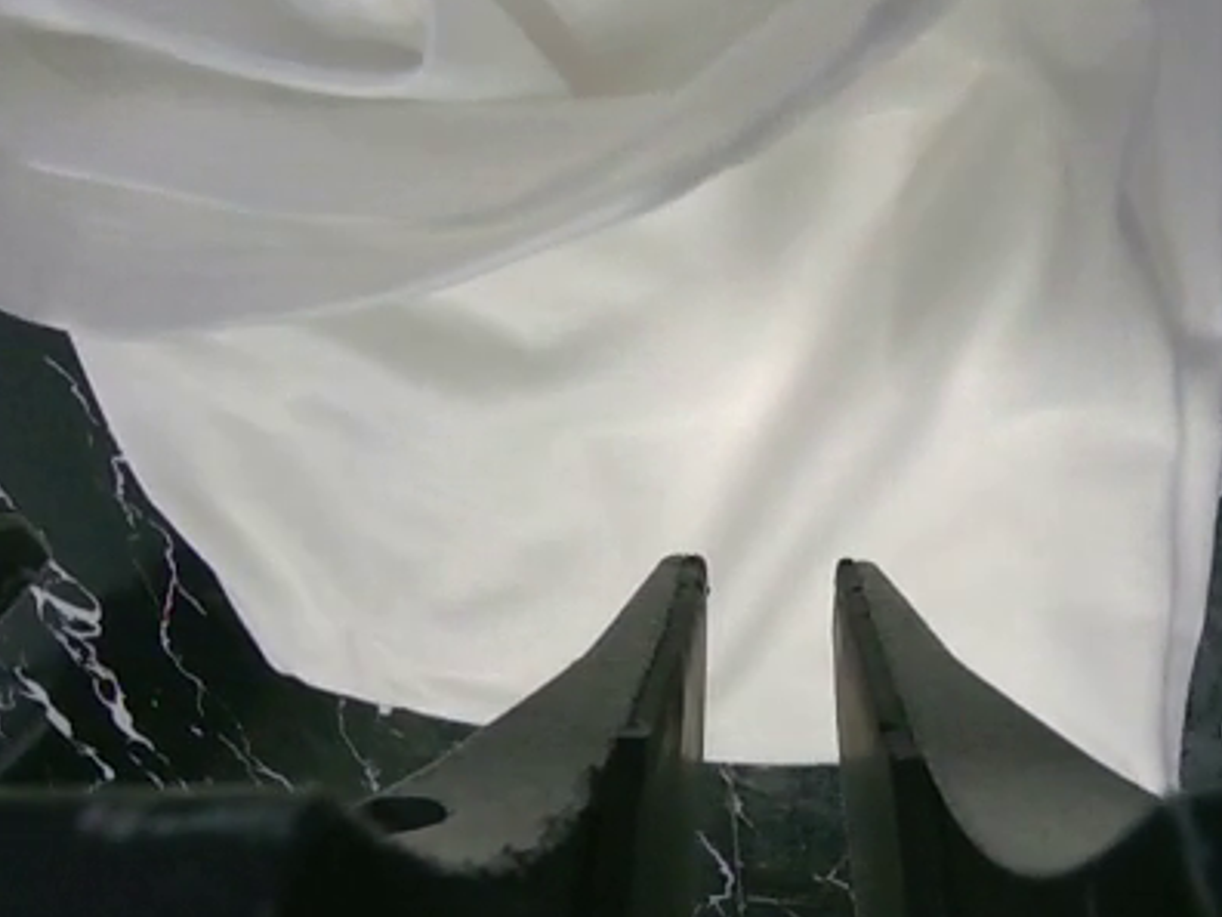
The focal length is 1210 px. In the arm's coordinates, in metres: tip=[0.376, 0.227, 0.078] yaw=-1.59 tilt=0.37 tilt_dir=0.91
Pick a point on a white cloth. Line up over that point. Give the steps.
White cloth: at (566, 125)
Going straight down, the gripper lands at: (871, 349)
Error right in the image ≈ -0.044 m
Error up in the image ≈ 0.035 m
Image right, in the arm's axes = (cos(yaw), sin(yaw)) = (cos(-1.59), sin(-1.59)) = (-0.019, -1.000)
Image up, in the arm's axes = (-sin(yaw), cos(yaw)) = (1.000, -0.019)
Move = error right × image right + error up × image up = -0.044 × (-0.019, -1.000) + 0.035 × (1.000, -0.019) = (0.036, 0.043) m
Goal = tip + move = (0.376, 0.227) + (0.036, 0.043) = (0.412, 0.270) m
Length of the move = √(0.036² + 0.043²) = 0.056 m
Lined up to begin with (within 0.02 m)? 0.056 ≥ 0.02, so no
